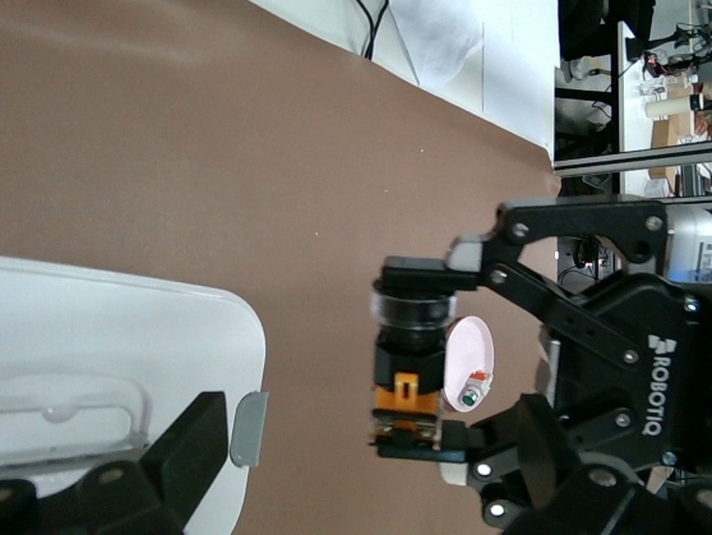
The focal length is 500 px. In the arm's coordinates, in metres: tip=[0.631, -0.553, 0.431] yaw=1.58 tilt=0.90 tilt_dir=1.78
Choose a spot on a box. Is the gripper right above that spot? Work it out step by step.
Box: at (119, 342)
Spot straight below the gripper: (82, 347)
Offset right in the picture ≈ 0.024 m
Offset up in the picture ≈ 0.000 m
Picture right, in the arm's axes = (cos(yaw), sin(yaw)) = (cos(1.58), sin(1.58)) = (-0.009, 1.000)
Picture up, in the arm's axes = (-sin(yaw), cos(yaw)) = (-1.000, -0.009)
Move = offset right × picture right + offset up × picture up = 0.024 × (-0.009, 1.000) + 0.000 × (-1.000, -0.009) = (0.000, 0.024) m
Target = tip + move = (0.631, -0.553) + (0.000, 0.024) = (0.631, -0.529) m
Length of the move = √(0.000² + 0.024²) = 0.024 m
Lined up (within 0.02 m)? 0.024 ≥ 0.02, so no
